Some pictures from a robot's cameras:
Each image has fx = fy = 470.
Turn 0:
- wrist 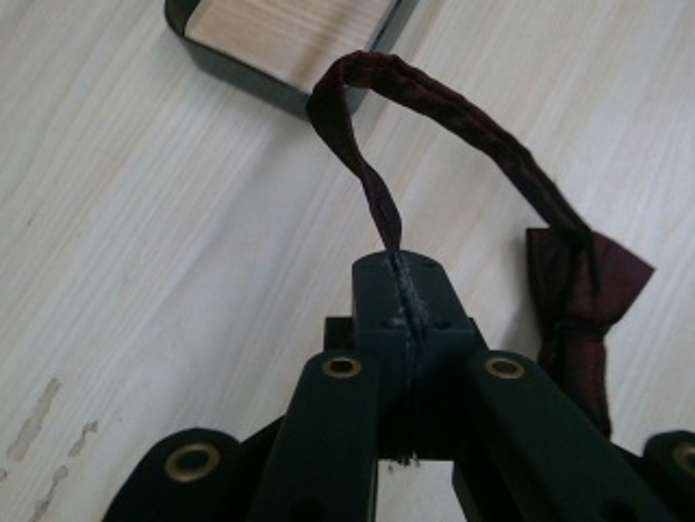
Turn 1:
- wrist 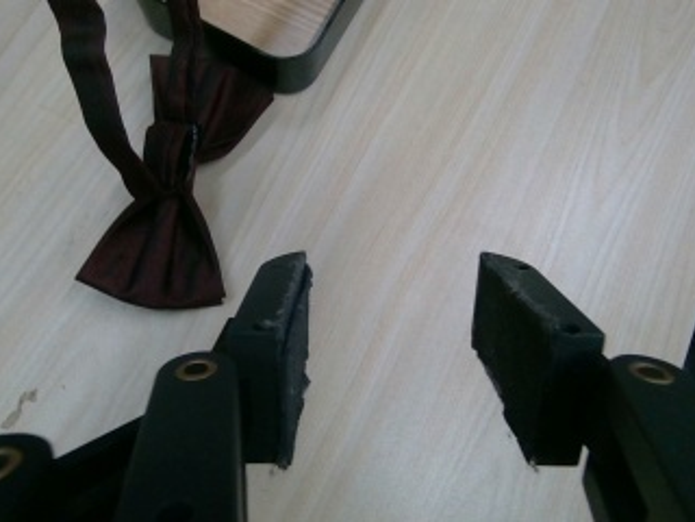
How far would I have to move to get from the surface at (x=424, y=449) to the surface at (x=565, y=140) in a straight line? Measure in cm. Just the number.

17.4

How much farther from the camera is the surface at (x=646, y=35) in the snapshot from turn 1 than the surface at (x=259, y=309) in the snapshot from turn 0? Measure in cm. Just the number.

5.1

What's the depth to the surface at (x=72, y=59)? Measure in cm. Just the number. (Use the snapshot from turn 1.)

13.9

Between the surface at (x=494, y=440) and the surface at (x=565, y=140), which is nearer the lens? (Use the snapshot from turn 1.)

surface at (x=494, y=440)

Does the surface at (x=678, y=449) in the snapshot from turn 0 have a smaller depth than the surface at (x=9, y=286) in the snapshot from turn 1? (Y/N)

Y

